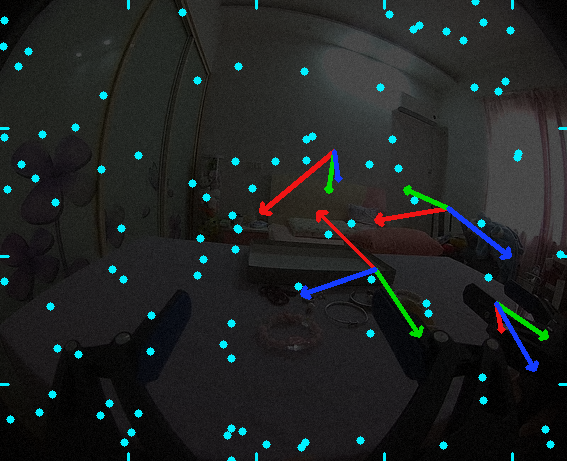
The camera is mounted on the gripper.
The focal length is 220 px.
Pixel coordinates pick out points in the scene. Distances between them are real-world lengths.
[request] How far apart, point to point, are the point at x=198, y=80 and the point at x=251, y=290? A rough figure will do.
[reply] Approximately 2.3 m
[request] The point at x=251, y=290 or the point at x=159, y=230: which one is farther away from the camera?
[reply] The point at x=159, y=230
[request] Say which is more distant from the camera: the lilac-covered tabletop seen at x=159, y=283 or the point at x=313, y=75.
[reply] The point at x=313, y=75
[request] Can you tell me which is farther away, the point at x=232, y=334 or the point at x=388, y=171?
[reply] The point at x=388, y=171
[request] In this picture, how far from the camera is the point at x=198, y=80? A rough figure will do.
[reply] Approximately 1.7 m
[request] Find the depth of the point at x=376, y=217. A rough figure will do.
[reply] Approximately 2.5 m
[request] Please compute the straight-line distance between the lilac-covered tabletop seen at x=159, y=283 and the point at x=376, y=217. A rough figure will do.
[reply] Approximately 2.5 m
